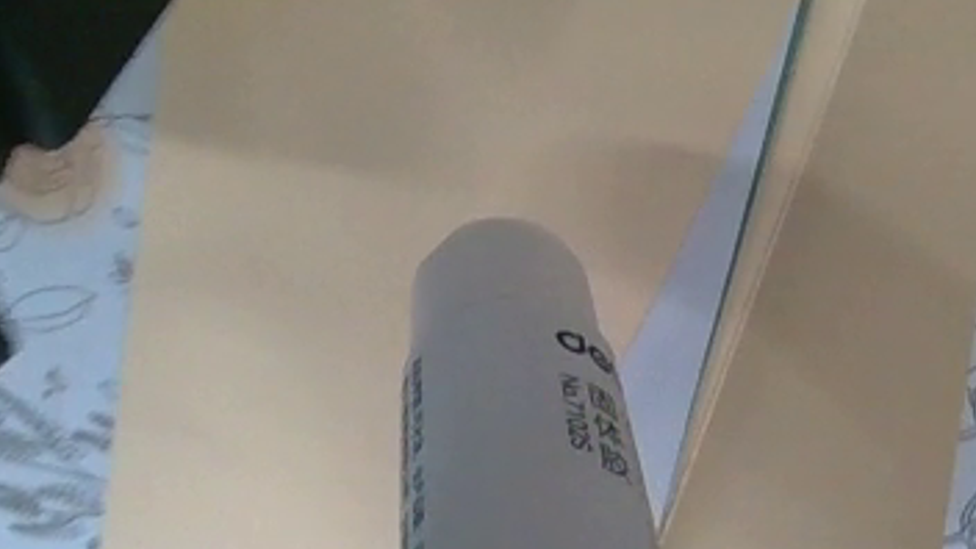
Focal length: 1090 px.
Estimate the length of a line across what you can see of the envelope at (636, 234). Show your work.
Physical size ≈ 14.3 cm
Endpoints: (152, 175), (975, 276)
Size in the image = sqrt((975 - 152)^2 + (276 - 175)^2) = 829 px
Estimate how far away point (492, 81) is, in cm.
17.6
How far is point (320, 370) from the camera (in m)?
0.202
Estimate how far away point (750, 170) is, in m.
0.173
